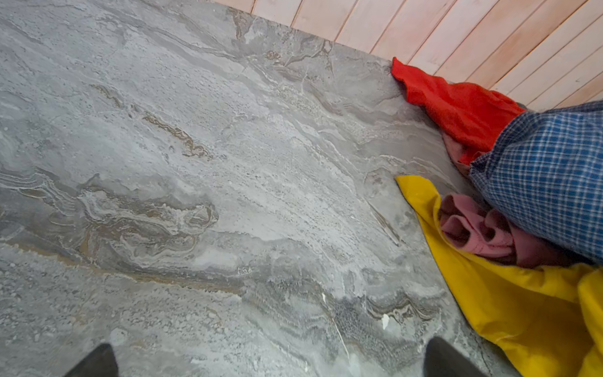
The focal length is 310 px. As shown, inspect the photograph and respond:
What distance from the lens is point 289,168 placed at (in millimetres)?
315

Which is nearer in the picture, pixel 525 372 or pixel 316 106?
pixel 525 372

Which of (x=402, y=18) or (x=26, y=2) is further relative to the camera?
(x=402, y=18)

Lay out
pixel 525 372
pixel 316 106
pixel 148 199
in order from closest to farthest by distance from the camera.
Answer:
1. pixel 148 199
2. pixel 525 372
3. pixel 316 106

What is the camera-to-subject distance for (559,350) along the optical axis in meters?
0.296

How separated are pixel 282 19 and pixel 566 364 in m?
0.479

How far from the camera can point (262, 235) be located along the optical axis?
26.8 cm

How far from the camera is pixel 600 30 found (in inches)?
22.41

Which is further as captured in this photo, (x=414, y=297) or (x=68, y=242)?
(x=414, y=297)

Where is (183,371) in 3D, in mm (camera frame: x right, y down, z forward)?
(-77, 111, 198)

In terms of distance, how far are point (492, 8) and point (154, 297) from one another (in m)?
0.589

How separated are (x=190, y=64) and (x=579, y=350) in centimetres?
43.2

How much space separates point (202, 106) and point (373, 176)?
0.665 feet

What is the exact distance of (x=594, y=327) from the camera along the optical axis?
0.256m

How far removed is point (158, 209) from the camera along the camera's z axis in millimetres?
237

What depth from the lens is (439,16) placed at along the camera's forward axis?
1.631 feet

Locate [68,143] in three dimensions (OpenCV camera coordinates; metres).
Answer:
(-0.185, -0.034, 0.228)

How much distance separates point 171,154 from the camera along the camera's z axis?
26.3 cm

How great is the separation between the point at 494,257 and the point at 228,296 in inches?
10.48

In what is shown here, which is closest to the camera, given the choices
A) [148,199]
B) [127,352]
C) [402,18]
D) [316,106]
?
[127,352]

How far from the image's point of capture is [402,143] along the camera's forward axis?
1.385 ft

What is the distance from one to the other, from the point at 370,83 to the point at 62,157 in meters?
0.387

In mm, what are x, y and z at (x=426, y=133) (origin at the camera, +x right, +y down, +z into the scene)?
(175, -74, 460)
